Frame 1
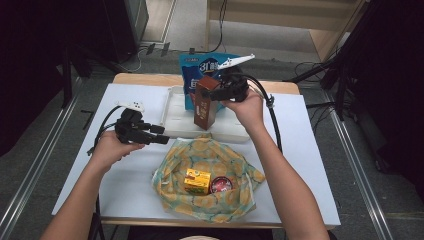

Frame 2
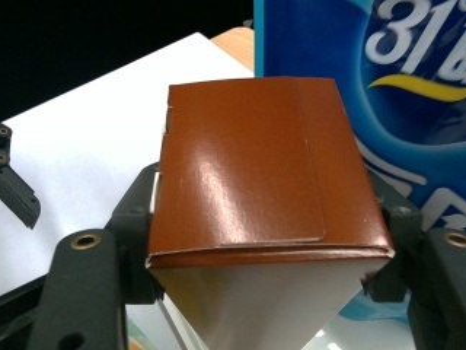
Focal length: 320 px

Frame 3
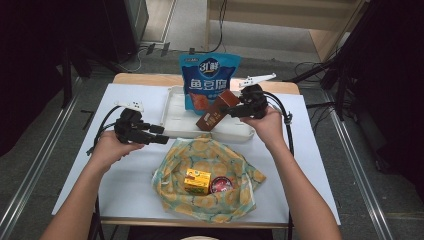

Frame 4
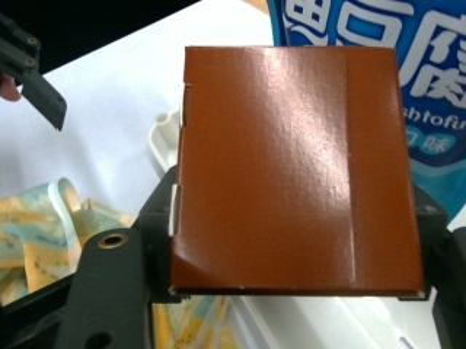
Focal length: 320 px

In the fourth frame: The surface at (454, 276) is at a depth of 6.4 cm.
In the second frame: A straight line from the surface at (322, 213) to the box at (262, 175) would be 1.7 cm long.
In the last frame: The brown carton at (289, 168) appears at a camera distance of 7.7 cm.
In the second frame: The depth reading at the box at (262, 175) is 7.9 cm.
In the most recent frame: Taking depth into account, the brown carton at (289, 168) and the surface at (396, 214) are 2.7 cm apart.
